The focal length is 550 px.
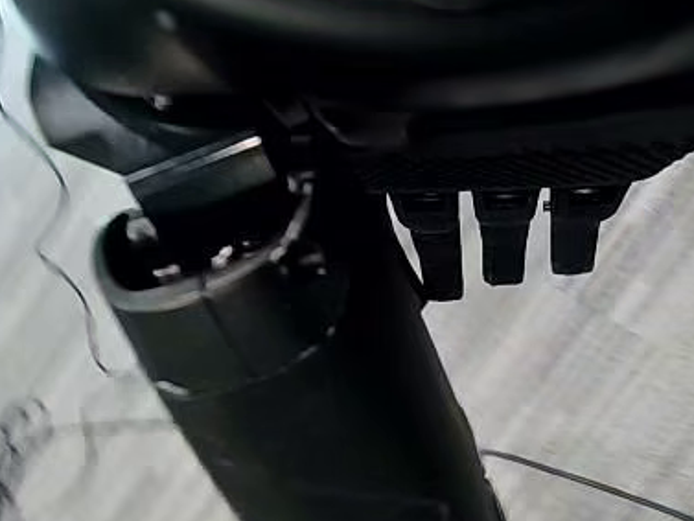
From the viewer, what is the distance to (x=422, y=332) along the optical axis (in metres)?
0.084

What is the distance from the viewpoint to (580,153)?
0.066 m

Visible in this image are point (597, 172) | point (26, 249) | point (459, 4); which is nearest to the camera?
point (459, 4)

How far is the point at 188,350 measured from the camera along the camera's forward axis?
2.76 inches

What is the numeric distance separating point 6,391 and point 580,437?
127.2 centimetres

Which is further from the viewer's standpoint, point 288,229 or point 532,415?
point 532,415

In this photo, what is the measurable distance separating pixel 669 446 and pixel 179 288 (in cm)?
67.2

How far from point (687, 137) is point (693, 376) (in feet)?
2.131

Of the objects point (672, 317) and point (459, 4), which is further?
point (672, 317)

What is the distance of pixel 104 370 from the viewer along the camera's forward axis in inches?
47.85

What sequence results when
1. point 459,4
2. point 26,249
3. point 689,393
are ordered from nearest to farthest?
1. point 459,4
2. point 689,393
3. point 26,249

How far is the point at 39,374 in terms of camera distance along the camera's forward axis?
1.294 m

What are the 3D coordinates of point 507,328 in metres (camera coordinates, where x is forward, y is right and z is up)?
(0.735, 0.219, -0.092)

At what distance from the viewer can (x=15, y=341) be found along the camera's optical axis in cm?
135.8

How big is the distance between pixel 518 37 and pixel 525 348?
707mm

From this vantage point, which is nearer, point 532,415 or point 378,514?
point 378,514

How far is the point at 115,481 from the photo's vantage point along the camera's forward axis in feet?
3.971

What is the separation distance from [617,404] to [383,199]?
0.654 meters

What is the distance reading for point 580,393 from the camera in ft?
2.125

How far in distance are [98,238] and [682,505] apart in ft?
2.243

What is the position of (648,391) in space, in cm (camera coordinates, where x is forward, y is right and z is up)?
(60.3, 35.7, -15.3)

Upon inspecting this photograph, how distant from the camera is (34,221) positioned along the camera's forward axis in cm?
134.2

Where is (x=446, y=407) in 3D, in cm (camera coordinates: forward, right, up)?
(8.7, 1.6, -2.4)
